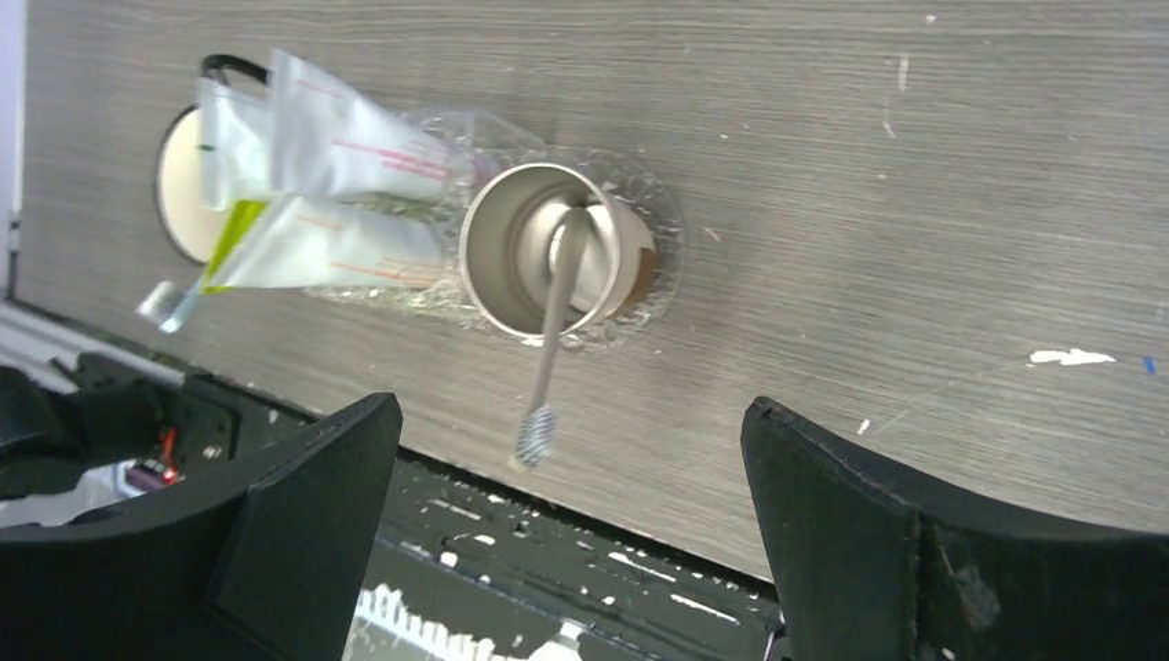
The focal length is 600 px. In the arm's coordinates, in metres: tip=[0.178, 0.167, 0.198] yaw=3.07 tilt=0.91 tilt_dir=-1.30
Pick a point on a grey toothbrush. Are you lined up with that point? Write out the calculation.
Grey toothbrush: pixel (538, 430)
Spot straight below the gripper: (709, 359)
Gap right in the image ≈ -0.034 m
Gap up in the image ≈ -0.016 m
Image right, in the arm's axes = (cos(yaw), sin(yaw)) = (cos(3.07), sin(3.07)) = (-0.997, 0.072)
Image up, in the arm's axes = (-sin(yaw), cos(yaw)) = (-0.072, -0.997)
Move = gap right · image right + gap up · image up = -0.034 · (-0.997, 0.072) + (-0.016) · (-0.072, -0.997) = (0.035, 0.014) m
Goal = tip + move = (0.178, 0.167) + (0.035, 0.014) = (0.213, 0.181) m
Length of the move = √(0.035² + 0.014²) = 0.038 m
Lined up (within 0.02 m)? 0.038 ≥ 0.02, so no
